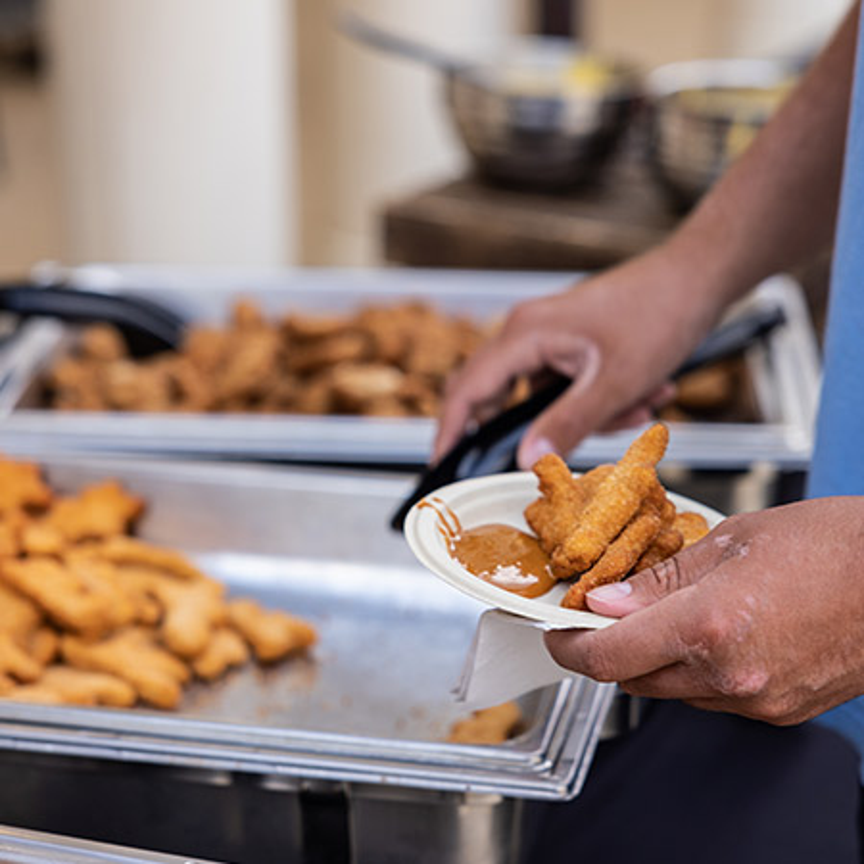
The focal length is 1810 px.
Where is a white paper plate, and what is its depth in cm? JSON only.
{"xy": [502, 509], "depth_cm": 85.0}
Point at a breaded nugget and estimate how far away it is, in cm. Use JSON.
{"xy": [133, 663], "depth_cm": 102.4}
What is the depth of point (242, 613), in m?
1.097
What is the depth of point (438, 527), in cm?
81.4
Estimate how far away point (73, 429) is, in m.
1.286
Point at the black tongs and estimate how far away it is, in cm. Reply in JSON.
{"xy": [521, 415], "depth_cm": 98.1}
